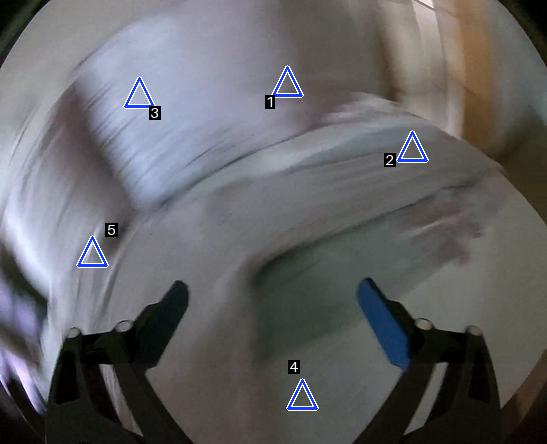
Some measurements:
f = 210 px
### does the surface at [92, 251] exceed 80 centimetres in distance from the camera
No

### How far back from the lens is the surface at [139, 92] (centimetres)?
Approximately 22.7 centimetres

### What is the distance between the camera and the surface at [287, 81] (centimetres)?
Approximately 28.1 centimetres

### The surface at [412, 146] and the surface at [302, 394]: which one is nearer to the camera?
The surface at [302, 394]

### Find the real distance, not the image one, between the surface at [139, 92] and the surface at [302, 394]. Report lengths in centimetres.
Approximately 41.8 centimetres

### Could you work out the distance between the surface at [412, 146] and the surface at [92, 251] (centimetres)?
Approximately 61.7 centimetres

